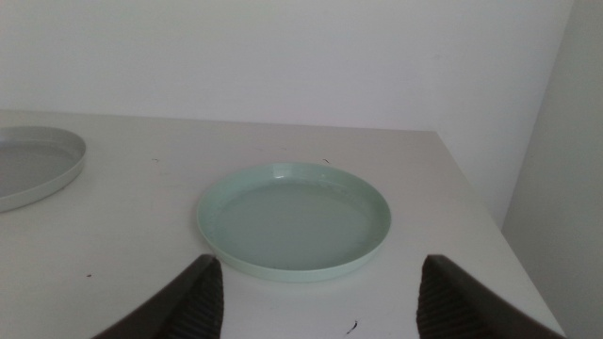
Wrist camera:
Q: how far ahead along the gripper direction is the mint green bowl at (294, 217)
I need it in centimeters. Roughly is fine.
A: 28 centimeters.
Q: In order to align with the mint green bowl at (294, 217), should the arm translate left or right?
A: Left.
